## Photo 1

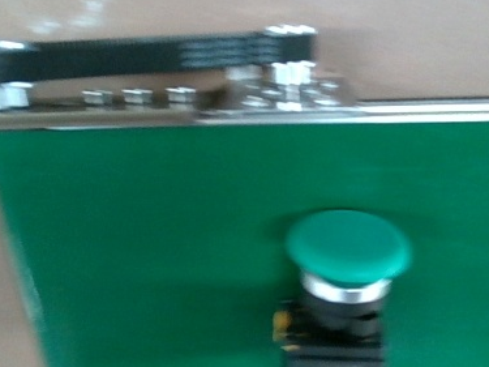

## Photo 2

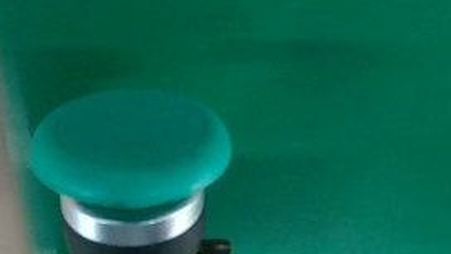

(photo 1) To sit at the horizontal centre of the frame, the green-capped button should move left.
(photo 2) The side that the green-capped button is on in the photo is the left.
